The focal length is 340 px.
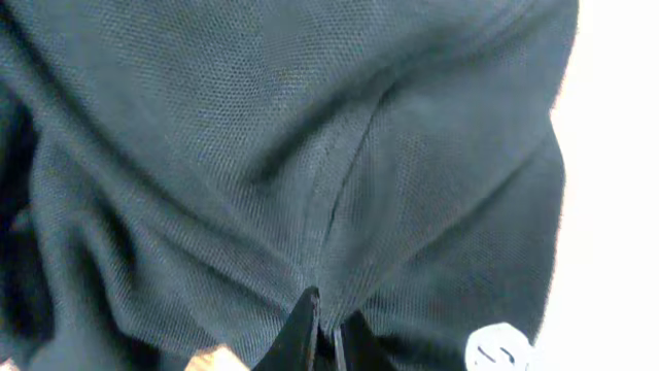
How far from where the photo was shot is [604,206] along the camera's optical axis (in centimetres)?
11.4

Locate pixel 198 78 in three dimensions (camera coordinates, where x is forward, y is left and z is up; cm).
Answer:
(10.5, 4.2, 3.4)

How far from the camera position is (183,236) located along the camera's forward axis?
114mm

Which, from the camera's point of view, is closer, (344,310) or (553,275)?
(344,310)

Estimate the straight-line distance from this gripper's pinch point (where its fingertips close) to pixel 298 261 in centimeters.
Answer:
1.9

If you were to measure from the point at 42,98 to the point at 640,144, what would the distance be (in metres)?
0.204

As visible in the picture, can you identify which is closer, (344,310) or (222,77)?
(344,310)

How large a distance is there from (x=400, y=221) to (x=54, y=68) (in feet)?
0.413

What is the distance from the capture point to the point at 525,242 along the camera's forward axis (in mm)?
109

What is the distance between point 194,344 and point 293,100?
3.67 inches

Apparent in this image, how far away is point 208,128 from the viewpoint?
0.107 m

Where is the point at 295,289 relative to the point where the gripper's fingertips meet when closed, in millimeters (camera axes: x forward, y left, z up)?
(14, 11, 0)

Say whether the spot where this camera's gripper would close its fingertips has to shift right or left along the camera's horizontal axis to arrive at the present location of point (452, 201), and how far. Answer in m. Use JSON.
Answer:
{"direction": "right", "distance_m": 0.038}

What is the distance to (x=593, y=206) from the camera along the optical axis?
11.4 centimetres

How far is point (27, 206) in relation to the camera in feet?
0.400

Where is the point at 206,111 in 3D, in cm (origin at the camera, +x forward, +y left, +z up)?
(10.6, 4.0, 2.4)

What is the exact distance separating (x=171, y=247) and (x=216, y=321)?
30 millimetres

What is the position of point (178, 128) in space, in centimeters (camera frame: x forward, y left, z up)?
(10.9, 5.0, 1.9)

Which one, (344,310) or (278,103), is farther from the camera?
(278,103)

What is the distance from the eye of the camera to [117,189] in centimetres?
11.5

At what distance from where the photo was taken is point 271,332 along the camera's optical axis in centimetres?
11.0

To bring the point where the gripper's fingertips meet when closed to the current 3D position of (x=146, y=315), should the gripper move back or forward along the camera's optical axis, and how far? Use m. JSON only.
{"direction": "forward", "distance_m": 0.022}

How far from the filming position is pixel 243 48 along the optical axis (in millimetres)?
104

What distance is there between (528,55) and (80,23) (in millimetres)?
143
